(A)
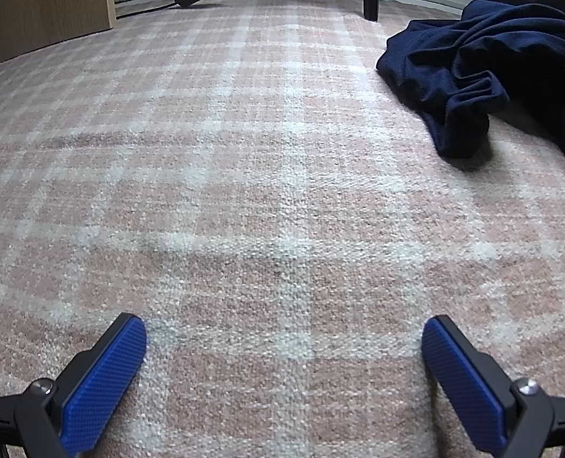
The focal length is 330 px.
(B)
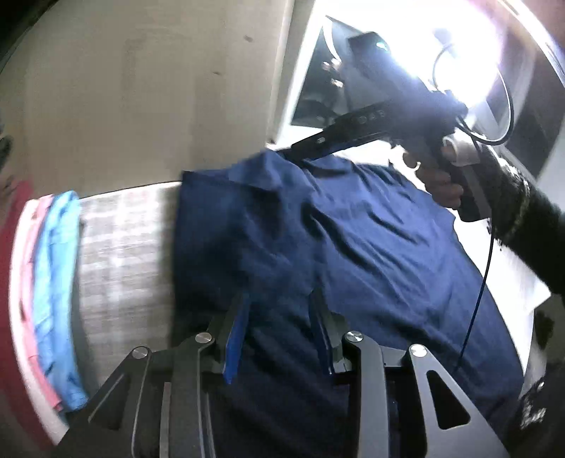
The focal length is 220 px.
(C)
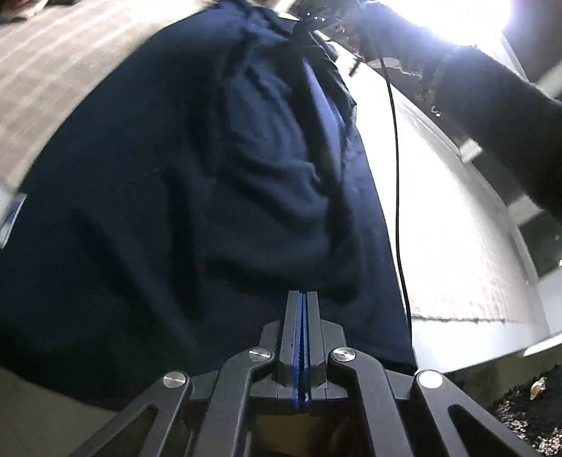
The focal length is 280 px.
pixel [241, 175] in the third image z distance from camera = 200 millimetres
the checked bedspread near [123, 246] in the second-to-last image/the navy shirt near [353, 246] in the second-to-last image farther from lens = the navy shirt
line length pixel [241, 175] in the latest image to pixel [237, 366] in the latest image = 152 millimetres
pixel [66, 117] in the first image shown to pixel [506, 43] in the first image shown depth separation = 33 millimetres
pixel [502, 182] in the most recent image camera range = 988 millimetres
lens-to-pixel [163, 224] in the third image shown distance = 151 millimetres
